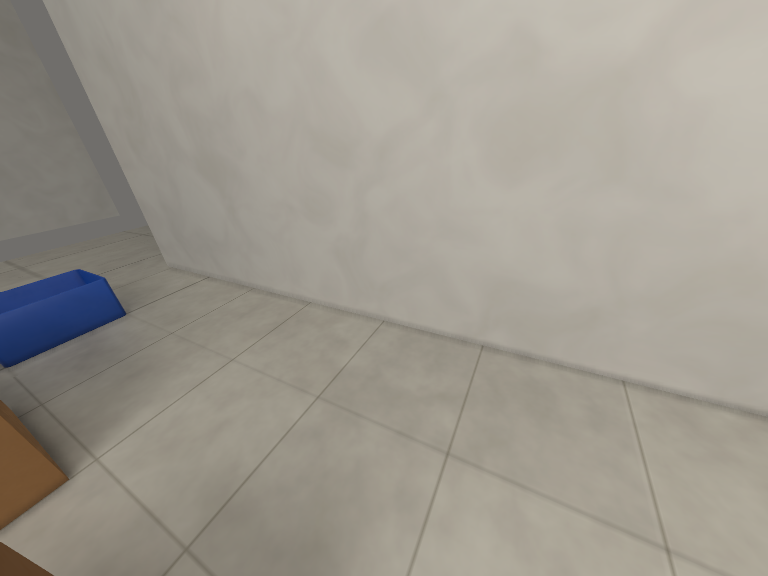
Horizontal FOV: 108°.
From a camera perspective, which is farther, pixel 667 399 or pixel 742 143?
pixel 667 399

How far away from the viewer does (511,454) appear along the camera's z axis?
1001 mm

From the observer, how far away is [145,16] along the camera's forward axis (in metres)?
1.578

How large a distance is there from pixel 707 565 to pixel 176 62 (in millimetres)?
2995

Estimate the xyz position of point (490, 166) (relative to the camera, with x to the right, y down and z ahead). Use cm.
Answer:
(42.2, -48.2, 111.7)

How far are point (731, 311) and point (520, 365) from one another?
28.74 inches

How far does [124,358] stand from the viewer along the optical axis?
5.293 feet

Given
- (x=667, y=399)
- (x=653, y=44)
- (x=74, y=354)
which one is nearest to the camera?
(x=653, y=44)

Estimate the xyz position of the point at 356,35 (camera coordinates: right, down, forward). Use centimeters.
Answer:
(-11.0, -101.3, 112.9)

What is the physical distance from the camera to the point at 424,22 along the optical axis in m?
1.010

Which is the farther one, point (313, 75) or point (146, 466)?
point (313, 75)

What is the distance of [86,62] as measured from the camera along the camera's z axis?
200.5 centimetres

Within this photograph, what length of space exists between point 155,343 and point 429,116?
1.976m

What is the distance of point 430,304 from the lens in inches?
61.16

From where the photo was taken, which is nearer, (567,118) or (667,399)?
(567,118)

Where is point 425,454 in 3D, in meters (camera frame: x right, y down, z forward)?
(0.150, 0.604, 1.021)

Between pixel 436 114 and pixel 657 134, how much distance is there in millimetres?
717

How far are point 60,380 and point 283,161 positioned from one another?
1.660 meters

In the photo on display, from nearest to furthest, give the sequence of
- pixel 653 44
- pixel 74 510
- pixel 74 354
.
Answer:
pixel 653 44 → pixel 74 510 → pixel 74 354

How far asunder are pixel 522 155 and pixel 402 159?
1.613ft

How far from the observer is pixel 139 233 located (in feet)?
13.512

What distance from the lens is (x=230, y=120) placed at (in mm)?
1629

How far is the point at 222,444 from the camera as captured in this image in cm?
110.7
